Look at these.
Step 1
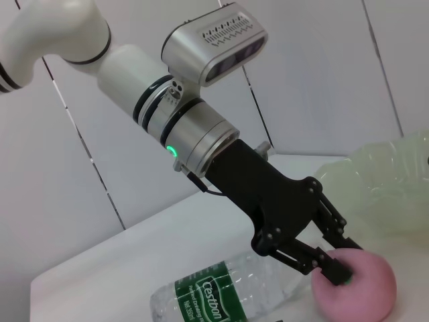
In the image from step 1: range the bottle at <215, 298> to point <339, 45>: 45.6 cm
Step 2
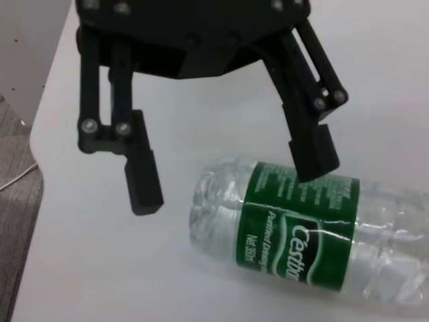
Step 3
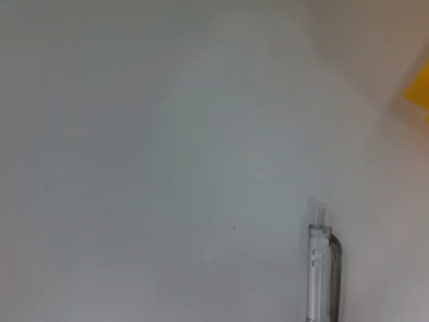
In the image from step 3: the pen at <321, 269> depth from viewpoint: 19.2 cm
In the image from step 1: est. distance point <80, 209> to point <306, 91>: 52.6 cm
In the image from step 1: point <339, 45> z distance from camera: 64.9 cm
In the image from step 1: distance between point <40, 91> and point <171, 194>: 34.9 cm
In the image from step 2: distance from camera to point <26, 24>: 105.4 cm
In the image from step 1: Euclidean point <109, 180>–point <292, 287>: 57.7 cm
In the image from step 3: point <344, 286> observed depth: 19.5 cm
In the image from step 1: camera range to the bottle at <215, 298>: 37.8 cm
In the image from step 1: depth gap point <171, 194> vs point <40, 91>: 12.3 cm
